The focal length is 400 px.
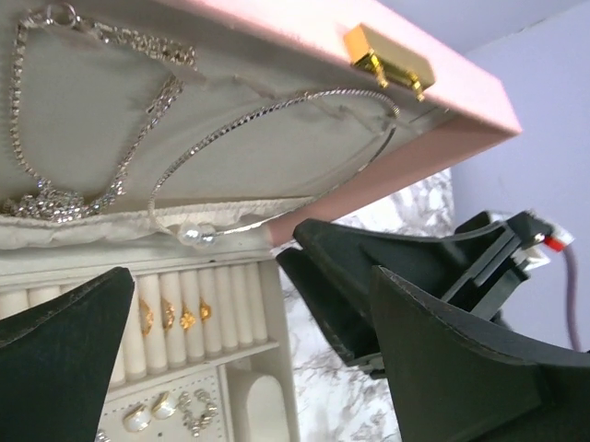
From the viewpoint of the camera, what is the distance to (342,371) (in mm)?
453

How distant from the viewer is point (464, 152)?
0.192 m

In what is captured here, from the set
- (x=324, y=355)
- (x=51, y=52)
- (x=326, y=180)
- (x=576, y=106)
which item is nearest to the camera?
(x=51, y=52)

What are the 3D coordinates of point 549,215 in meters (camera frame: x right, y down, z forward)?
(0.413, -0.010, 0.673)

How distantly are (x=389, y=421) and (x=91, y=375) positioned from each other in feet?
1.577

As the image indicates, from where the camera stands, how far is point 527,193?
2.292 feet

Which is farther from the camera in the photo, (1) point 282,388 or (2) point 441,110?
(1) point 282,388

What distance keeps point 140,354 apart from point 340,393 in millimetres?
289

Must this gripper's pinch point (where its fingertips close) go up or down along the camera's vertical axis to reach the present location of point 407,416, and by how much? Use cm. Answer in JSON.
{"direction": "down", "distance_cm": 3.5}

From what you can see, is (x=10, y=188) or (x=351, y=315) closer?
(x=10, y=188)

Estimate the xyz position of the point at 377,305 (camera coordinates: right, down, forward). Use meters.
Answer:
(0.029, 0.030, 0.141)

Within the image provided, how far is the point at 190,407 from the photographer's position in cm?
23.1

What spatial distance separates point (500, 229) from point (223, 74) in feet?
0.647

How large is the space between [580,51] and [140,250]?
0.763 meters

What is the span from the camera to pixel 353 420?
17.89 inches

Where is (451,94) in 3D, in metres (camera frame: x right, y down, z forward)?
(0.051, -0.042, 0.135)

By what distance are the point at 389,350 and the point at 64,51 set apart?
120 mm

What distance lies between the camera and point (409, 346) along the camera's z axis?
0.111 metres

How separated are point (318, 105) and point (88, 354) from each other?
10.8 centimetres

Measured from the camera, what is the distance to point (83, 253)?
0.652 feet

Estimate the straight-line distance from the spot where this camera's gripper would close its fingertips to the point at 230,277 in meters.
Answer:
0.126

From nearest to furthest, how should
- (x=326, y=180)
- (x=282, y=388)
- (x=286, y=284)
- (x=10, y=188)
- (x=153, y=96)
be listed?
(x=153, y=96) → (x=10, y=188) → (x=326, y=180) → (x=282, y=388) → (x=286, y=284)

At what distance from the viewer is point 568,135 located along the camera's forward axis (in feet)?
2.194

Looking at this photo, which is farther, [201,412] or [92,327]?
[201,412]

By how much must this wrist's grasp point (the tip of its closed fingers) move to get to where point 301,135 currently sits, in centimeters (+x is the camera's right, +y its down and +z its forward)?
(2.0, -5.5, 1.6)

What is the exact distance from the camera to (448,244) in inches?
9.01

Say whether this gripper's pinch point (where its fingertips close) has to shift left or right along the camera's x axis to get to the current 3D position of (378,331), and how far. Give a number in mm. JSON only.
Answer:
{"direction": "right", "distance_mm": 46}
